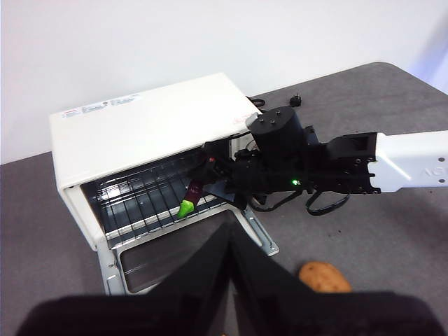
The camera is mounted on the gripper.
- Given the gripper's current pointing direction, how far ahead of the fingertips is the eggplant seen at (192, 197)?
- 40 centimeters
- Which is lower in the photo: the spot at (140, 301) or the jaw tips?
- the spot at (140, 301)
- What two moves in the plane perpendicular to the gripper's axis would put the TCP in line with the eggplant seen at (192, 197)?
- 7 centimeters left; 17 centimeters down
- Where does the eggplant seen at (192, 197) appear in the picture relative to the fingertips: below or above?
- above
